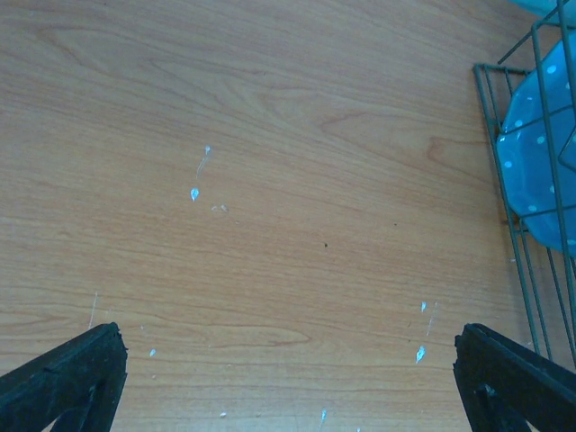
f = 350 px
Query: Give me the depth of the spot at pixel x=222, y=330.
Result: That's 24.0 cm.
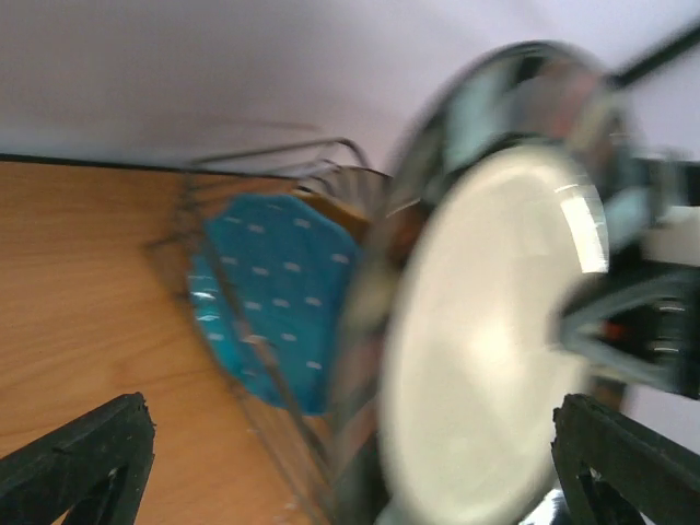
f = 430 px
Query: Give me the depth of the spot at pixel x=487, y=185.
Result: That's 15.8 cm.
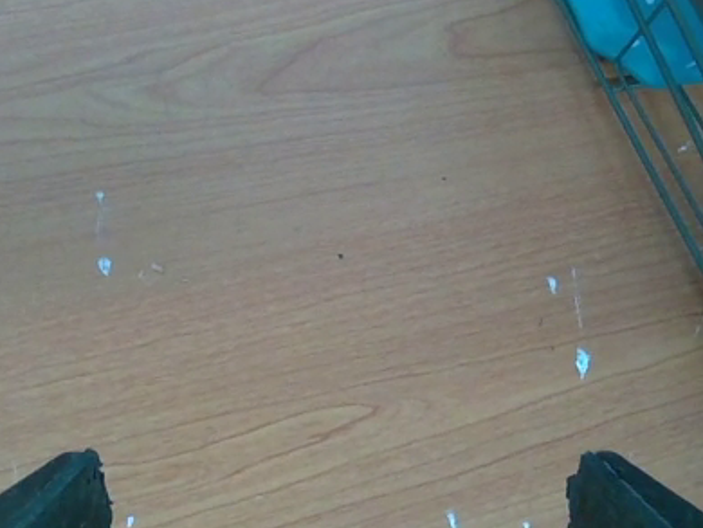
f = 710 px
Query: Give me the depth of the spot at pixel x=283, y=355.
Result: That's 30.8 cm.
